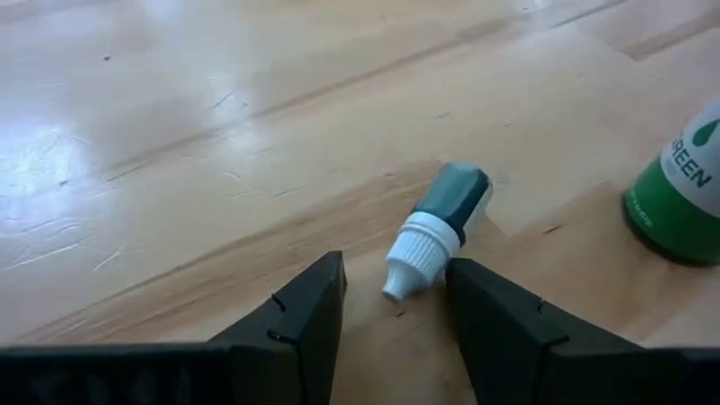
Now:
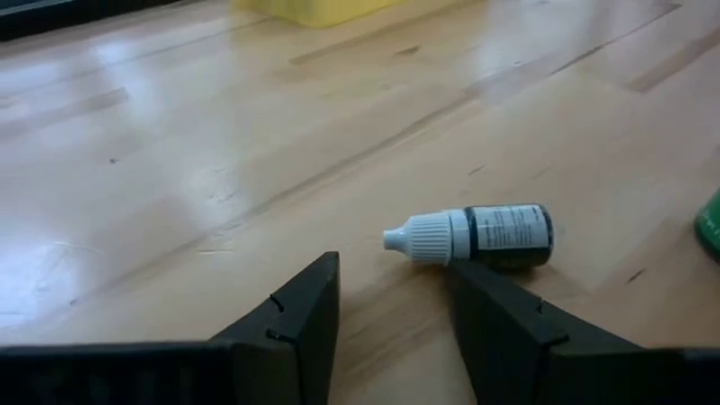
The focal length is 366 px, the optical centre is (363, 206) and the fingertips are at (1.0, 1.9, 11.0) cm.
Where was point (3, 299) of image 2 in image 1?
[1, 174]
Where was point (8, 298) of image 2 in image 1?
[5, 173]
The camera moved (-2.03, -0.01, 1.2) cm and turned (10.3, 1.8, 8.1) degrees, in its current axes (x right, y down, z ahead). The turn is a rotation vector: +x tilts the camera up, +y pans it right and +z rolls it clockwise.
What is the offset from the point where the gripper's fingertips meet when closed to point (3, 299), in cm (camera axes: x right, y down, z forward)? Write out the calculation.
Match in image 1: (1, 174)
Lens distortion: small, but the point shifts too little to triangulate reliably
Depth by eye ≈ 11.9 cm
Right of the camera = (x − centre x) × depth / focal length = (3 − 363) × 11.9 / 366 = -11.7 cm
Down from the camera = (y − centre y) × depth / focal length = (299 − 206) × 11.9 / 366 = 3.0 cm
From the fingertips = (right, down, depth) − fingertips = (-11.7, 3.0, 11.9) − (1.0, 1.9, 11.0) = (-12.7, 1.1, 0.9) cm
Between the fingers? no
